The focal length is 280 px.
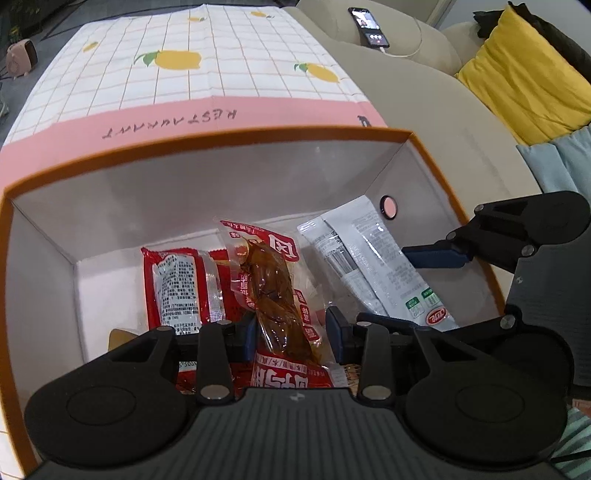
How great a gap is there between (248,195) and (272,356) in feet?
0.39

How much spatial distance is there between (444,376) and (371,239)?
14.1 centimetres

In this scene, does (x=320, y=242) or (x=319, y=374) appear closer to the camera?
(x=319, y=374)

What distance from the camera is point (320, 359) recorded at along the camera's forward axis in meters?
0.14

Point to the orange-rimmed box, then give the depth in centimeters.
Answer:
[229,140], 14.4 centimeters

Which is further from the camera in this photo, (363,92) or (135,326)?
(363,92)

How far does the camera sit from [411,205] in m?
0.21

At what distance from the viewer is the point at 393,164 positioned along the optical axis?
21.6cm

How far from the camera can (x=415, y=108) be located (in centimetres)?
45.4

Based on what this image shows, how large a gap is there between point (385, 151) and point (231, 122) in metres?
0.19

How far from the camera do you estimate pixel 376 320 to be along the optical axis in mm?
120

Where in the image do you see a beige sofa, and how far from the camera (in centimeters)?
[424, 96], 49.6 centimeters

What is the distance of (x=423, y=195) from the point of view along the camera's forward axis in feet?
0.66

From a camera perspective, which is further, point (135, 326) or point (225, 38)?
point (225, 38)

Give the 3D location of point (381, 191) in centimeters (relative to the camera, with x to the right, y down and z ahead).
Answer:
(7.8, -5.1, 24.2)

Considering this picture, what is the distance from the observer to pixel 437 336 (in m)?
0.09

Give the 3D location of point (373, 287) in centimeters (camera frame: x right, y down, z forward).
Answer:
(5.1, 2.7, 17.9)

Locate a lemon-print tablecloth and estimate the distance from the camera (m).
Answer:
(177, 74), 0.322 m

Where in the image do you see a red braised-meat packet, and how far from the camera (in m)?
[269,280], 0.159 m

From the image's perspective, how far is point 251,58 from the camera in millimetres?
381

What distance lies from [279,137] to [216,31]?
1.536 ft
